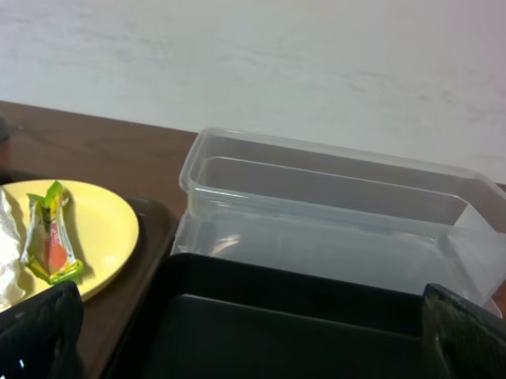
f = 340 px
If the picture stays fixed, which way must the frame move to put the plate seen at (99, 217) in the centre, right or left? left
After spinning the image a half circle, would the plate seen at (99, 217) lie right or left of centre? right
